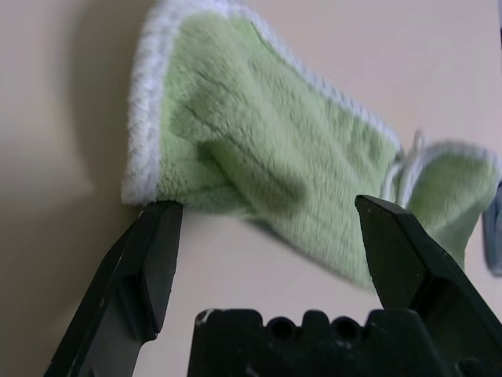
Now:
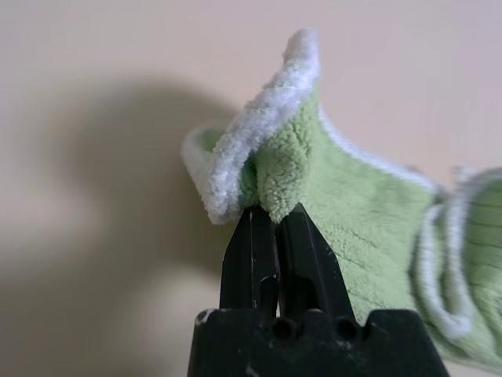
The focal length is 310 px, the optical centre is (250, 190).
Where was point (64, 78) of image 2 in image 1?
out of view
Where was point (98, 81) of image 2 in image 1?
out of view
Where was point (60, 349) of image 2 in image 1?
out of view
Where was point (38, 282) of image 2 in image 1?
out of view
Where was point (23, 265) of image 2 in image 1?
out of view
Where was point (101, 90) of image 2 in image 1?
out of view
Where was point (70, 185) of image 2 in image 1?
out of view
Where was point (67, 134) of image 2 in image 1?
out of view
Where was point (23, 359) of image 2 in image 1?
out of view
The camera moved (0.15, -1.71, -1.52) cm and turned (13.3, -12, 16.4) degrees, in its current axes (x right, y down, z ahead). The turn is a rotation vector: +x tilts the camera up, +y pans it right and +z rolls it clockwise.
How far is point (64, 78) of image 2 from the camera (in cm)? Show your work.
Same point in image 1: out of view, so can't triangulate
Depth by eye ~ 14.4 cm
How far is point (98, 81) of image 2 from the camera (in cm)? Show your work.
Same point in image 1: out of view, so can't triangulate
Depth by eye ~ 15.0 cm
